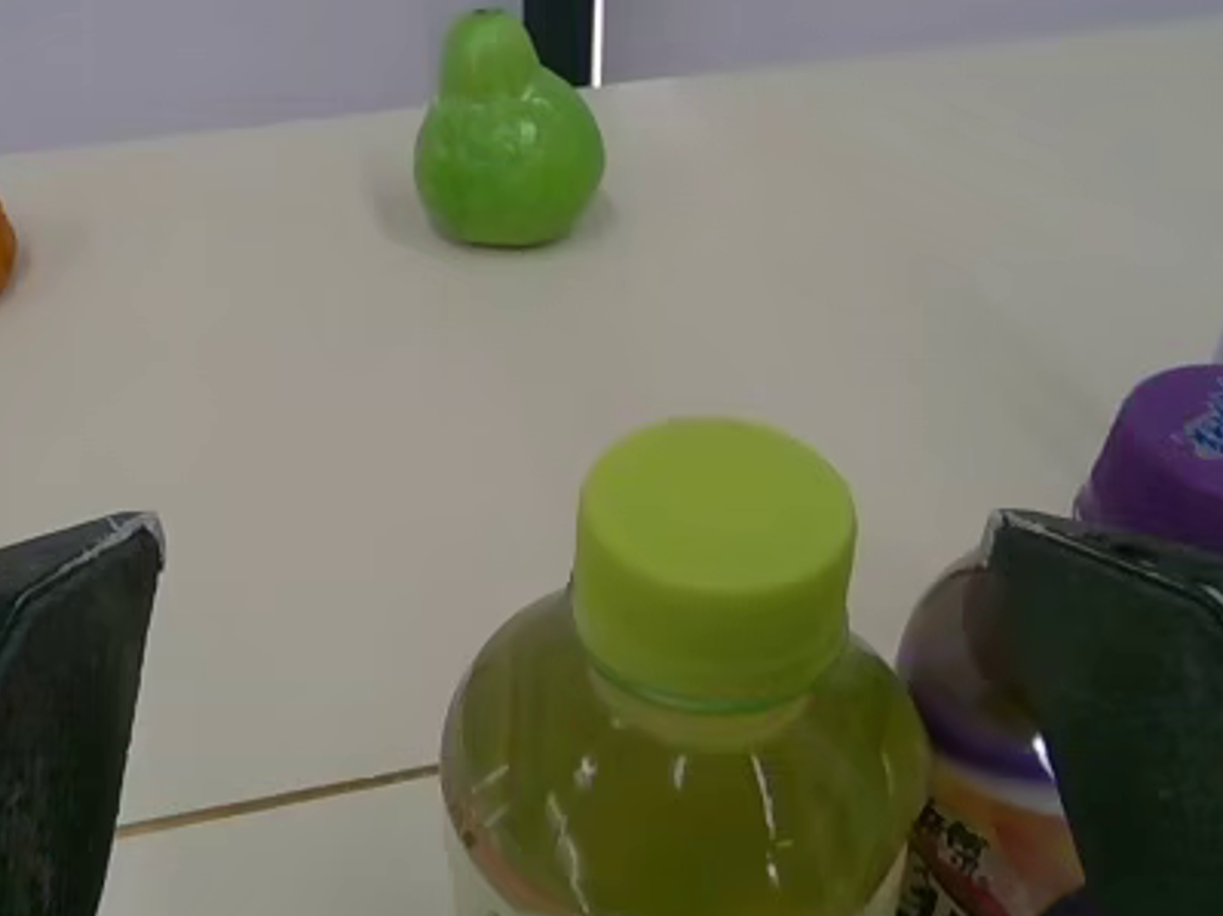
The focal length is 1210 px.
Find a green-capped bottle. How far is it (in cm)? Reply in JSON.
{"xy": [685, 837], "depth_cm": 12.9}
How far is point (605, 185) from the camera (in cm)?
52.8
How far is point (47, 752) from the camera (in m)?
0.074
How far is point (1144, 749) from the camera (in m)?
0.079
